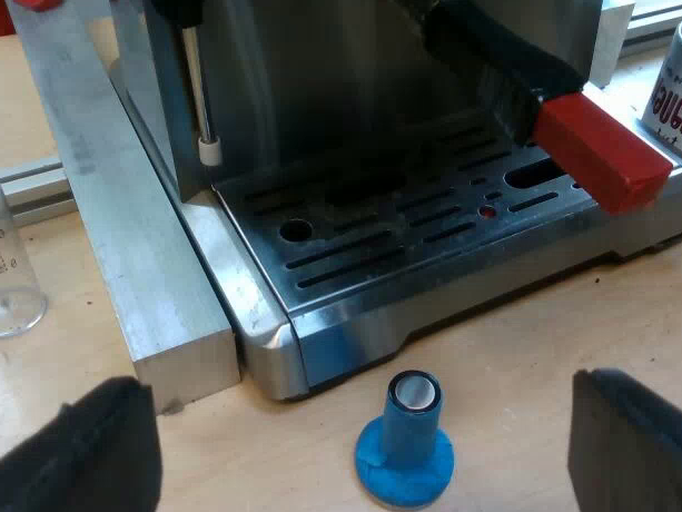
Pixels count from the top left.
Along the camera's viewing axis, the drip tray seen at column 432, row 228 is 38.7 cm out.
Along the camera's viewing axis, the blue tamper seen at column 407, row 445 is 30.5 cm out.
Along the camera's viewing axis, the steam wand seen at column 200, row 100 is 36.5 cm out.
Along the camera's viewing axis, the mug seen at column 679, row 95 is 48.5 cm out.
